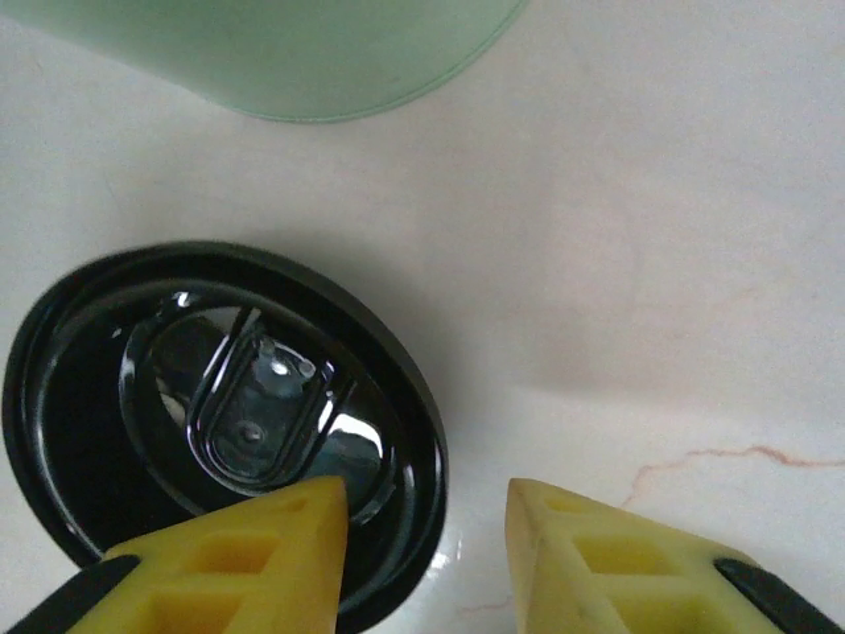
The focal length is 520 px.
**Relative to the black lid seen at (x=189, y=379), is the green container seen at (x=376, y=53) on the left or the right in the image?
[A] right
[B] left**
[A] right

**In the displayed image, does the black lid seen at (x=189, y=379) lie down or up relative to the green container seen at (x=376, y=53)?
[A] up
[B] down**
[B] down

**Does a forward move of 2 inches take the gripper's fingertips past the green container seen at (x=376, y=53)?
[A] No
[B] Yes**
[B] Yes

